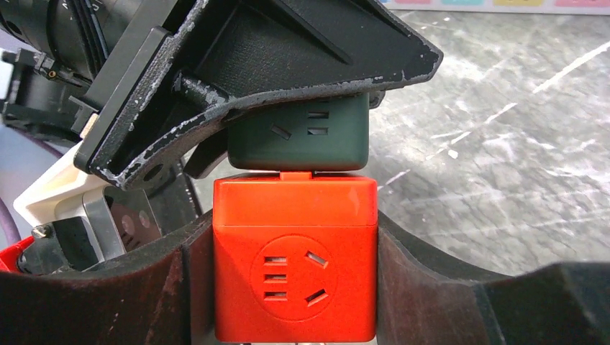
estimated 3D distance, the spot at pixel [483, 144] to the spot at pixel [516, 222] (centimeters) = 6.6
estimated 3D distance, the spot at pixel [24, 269] to the spot at pixel [357, 97] (centimeters) = 14.8
estimated 3D distance, the spot at pixel [30, 287] to the spot at pixel [472, 233] (centimeters) = 26.4
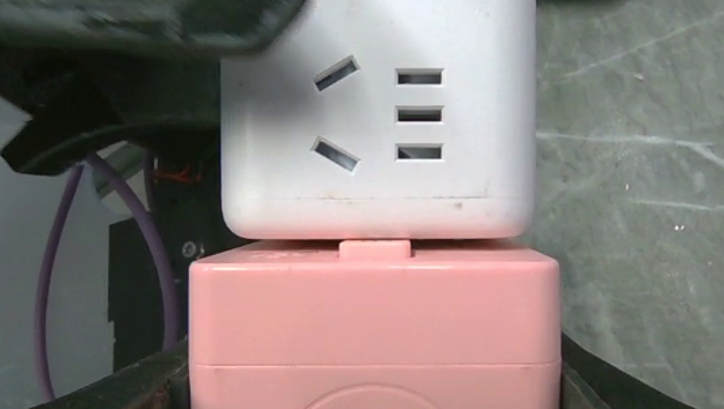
estimated 3D distance, the spot at pixel [403, 126] to the spot at pixel [208, 149] (centimeters) = 27.3
estimated 3D distance, the spot at pixel [512, 338] to the spot at pixel [389, 170] (centimeters) = 3.4
estimated 3D distance, the spot at pixel [191, 238] to the spot at pixel [337, 24] (centimeters) = 28.1
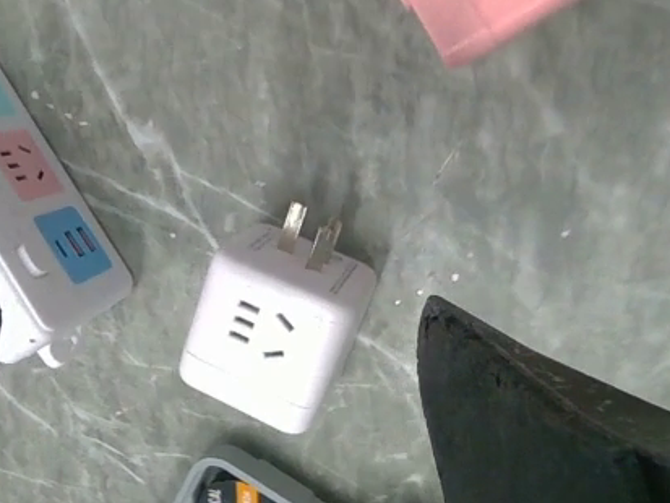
estimated 3D distance, the spot at pixel [395, 34] to the spot at pixel [158, 109] (centimeters) = 10.8
estimated 3D distance, the spot at pixel [592, 47] to the spot at pixel [482, 382] (centimeters) = 18.7
estimated 3D distance, the spot at pixel [169, 310] to the spot at pixel [618, 177] (centimeters) = 19.8
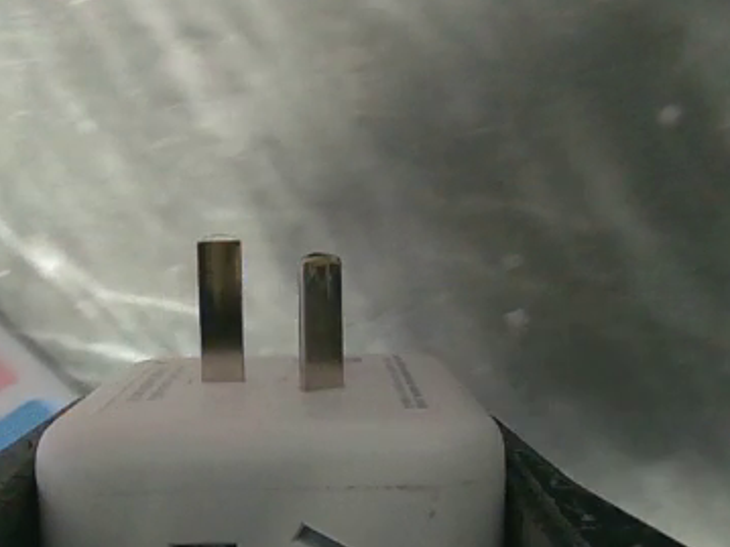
estimated 3D distance, the spot at pixel [70, 527] to the spot at pixel [263, 214] (centimeters) = 8.8
estimated 3D distance, the spot at pixel [9, 387] to the spot at pixel [175, 377] (centimeters) = 15.7
estimated 3D distance, the spot at pixel [678, 482] to the spot at pixel [692, 403] (centimeters) = 1.7
